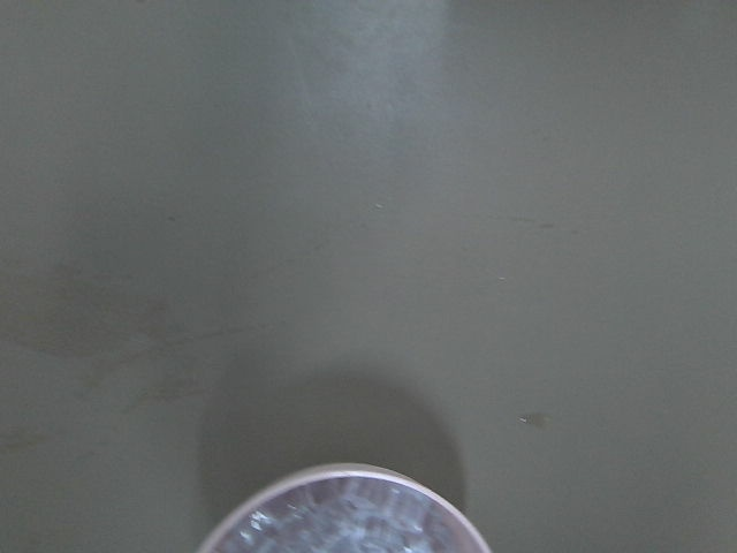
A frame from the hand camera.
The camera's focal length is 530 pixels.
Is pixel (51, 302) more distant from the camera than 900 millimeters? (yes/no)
No.

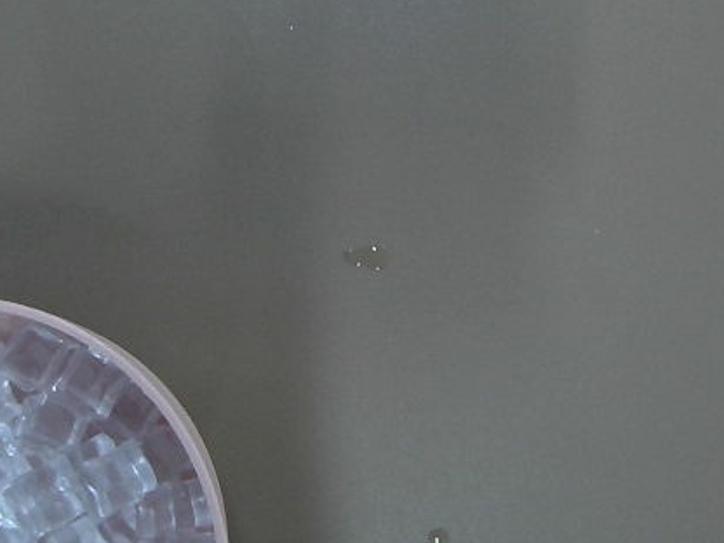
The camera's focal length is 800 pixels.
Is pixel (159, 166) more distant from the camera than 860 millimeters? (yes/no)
No.

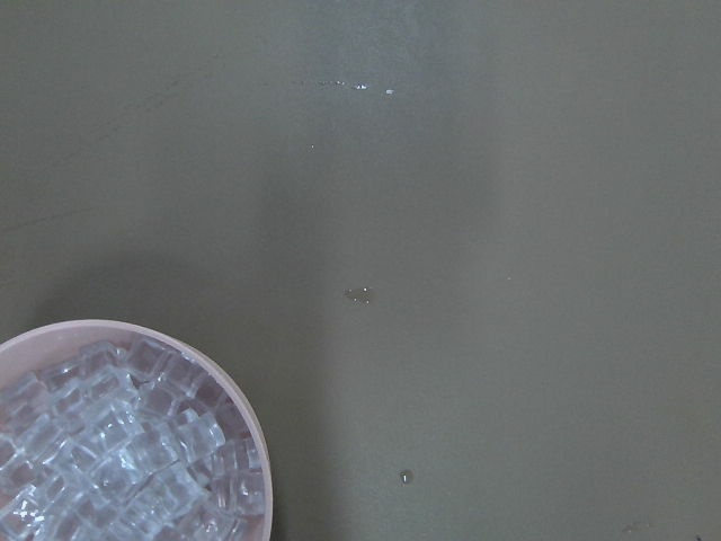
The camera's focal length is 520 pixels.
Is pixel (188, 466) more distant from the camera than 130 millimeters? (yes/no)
Yes.

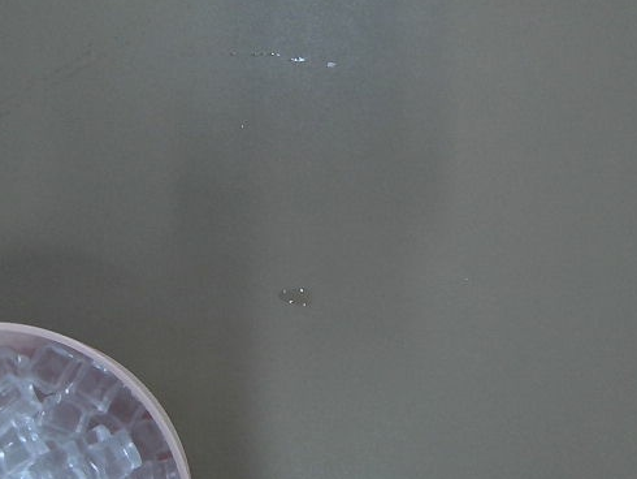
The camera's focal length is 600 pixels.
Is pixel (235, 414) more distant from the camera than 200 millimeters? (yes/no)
Yes.

